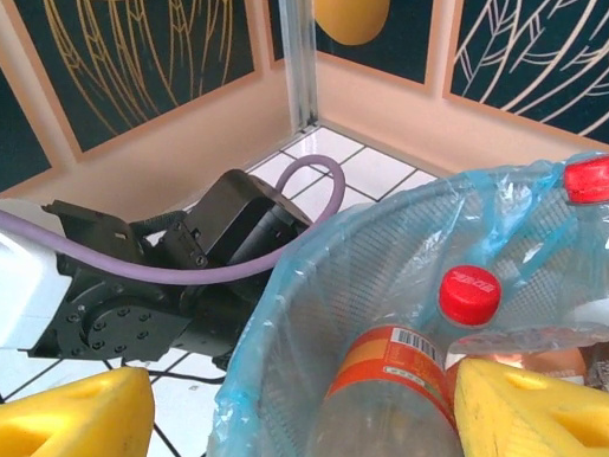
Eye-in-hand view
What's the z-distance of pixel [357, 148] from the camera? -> I'd say 77.1 cm.
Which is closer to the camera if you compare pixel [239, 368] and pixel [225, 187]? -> Pixel [239, 368] is nearer.
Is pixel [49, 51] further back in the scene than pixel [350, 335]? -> yep
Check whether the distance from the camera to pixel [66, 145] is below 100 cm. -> yep
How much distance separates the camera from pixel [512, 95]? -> I'd say 59.3 cm.
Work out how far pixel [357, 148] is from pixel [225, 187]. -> It's about 52.1 cm.
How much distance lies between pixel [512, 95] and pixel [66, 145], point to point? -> I get 57.7 cm.
